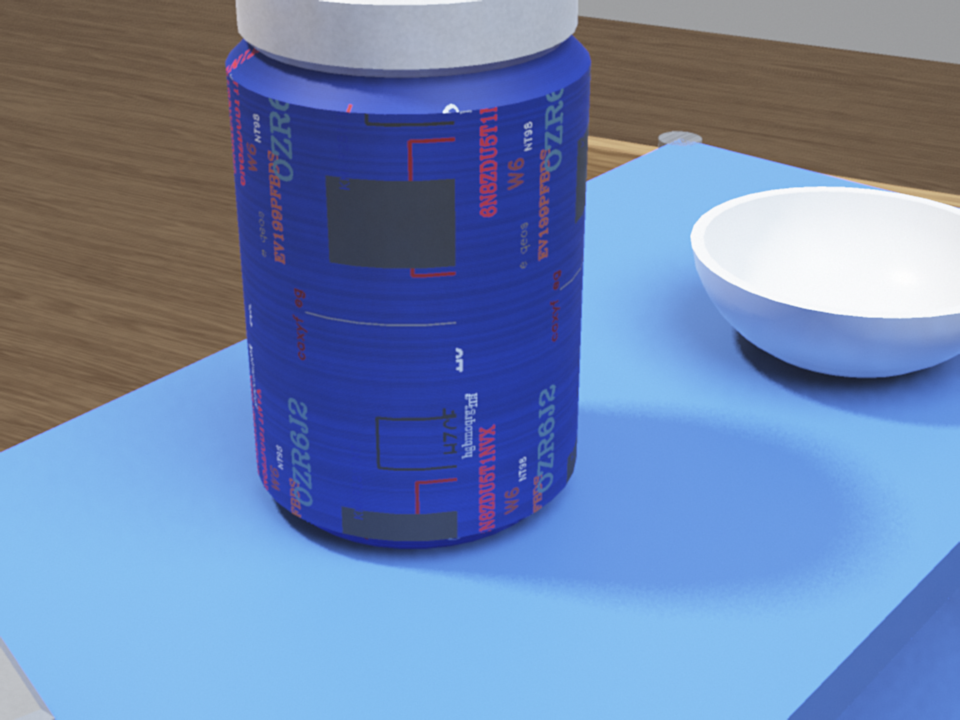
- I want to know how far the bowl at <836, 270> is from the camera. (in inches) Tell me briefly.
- Its depth is about 16.1 inches.
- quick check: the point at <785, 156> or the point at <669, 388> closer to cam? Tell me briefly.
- Should be the point at <669, 388>.
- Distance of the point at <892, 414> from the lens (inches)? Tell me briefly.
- 14.0 inches, roughly.
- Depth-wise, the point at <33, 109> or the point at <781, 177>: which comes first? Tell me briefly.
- That's the point at <781, 177>.
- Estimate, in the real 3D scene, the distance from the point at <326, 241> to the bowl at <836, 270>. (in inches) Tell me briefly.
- roughly 7.3 inches
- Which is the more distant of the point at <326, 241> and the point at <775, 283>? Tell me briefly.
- The point at <775, 283> is further away.
